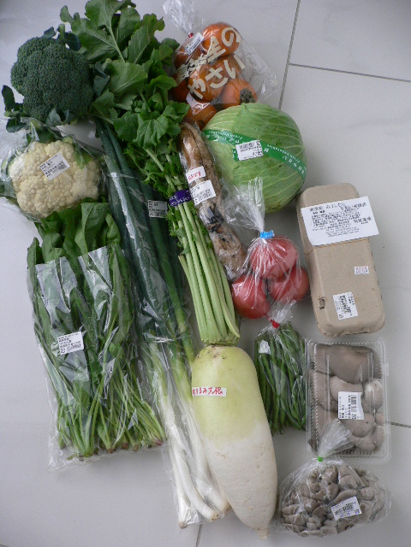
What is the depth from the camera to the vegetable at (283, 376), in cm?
87.7
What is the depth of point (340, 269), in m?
0.862
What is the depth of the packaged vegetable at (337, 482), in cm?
81.8
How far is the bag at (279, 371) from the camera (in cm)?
87.7
